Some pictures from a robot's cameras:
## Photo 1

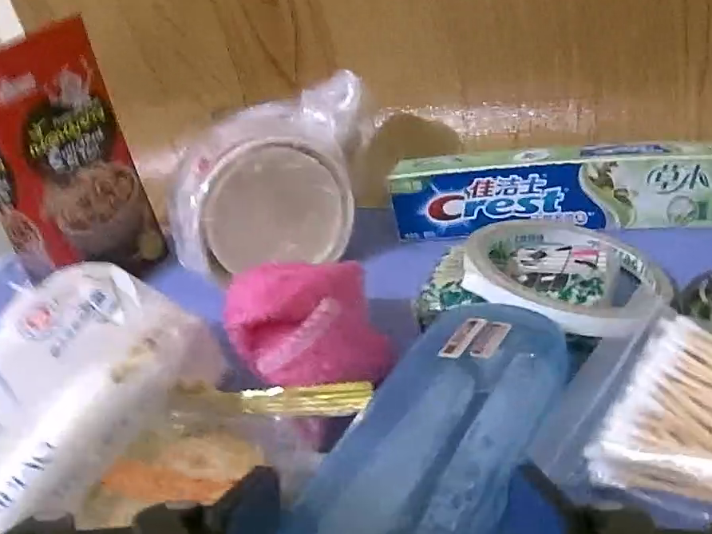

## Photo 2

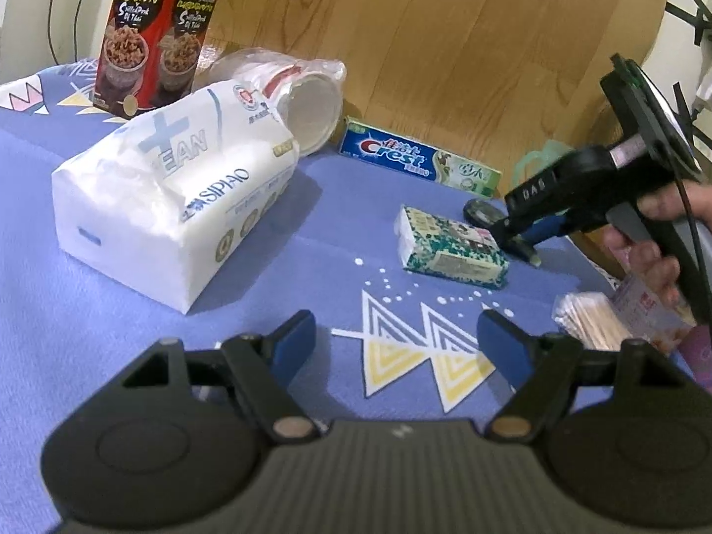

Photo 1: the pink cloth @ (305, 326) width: 5.2cm
